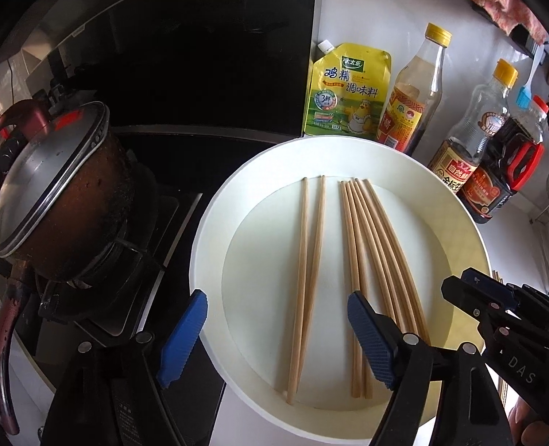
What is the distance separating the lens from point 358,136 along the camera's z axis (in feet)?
1.113

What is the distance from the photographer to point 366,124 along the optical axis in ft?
1.060

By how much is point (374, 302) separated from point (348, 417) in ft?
0.369

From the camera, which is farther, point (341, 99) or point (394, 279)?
point (341, 99)

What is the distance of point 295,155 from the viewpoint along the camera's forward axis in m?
0.238

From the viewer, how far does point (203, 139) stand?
0.360 m

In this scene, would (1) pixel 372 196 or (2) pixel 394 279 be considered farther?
(1) pixel 372 196

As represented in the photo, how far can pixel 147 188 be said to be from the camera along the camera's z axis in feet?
0.756

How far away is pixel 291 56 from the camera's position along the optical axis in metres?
0.232

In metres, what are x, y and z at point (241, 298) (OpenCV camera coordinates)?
(-0.030, 0.068, 0.193)

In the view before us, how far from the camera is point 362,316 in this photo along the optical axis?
0.305ft

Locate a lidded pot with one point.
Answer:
(62, 195)

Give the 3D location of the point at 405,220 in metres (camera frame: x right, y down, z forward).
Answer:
(0.162, -0.004, 0.244)

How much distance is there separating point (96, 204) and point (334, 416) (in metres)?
0.266

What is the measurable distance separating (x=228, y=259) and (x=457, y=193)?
38.8 centimetres

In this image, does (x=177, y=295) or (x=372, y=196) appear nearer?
(x=177, y=295)

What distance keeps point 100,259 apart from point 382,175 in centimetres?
33.9

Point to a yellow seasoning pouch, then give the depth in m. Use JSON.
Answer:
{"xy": [345, 93], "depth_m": 0.305}

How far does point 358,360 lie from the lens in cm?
15.9
